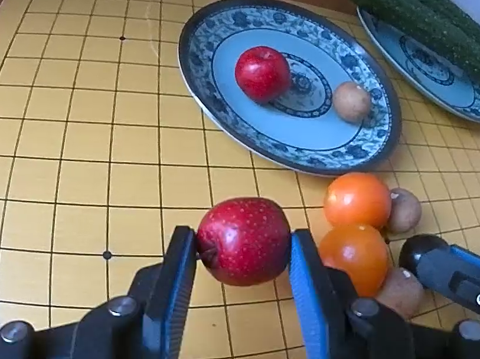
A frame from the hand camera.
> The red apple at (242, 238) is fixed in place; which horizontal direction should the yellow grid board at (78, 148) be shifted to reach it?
Right
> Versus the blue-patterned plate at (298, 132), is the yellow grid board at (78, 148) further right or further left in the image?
Left
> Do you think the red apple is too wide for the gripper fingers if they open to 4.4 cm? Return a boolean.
False
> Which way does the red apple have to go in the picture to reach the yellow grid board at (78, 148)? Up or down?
Up
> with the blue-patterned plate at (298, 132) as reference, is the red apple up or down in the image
Down
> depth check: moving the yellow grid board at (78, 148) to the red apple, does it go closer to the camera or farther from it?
Closer
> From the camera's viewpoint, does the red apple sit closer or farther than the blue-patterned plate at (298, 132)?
Closer
